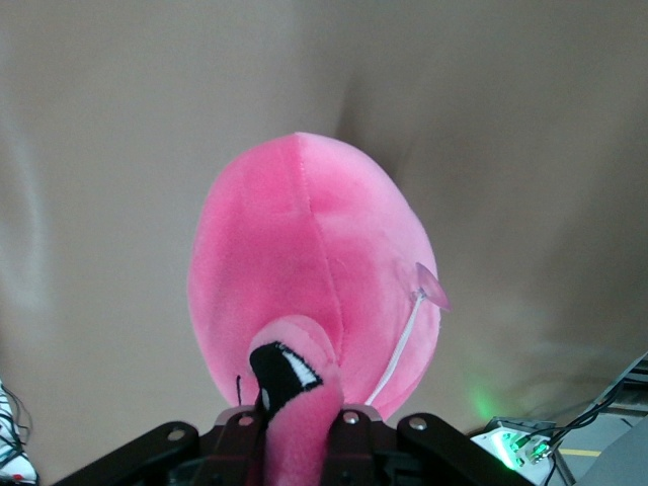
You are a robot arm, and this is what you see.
Q1. the camera and point 270,205 less than 50 centimetres apart? Return JSON.
A1. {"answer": true}

Q2. the camera and point 542,442 less than 190 centimetres apart? Return JSON.
A2. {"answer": true}

Q3. the camera and point 303,174 less than 10 centimetres apart? Return JSON.
A3. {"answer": false}

Q4. the camera and point 308,337 less than 20 centimetres apart? Return JSON.
A4. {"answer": true}

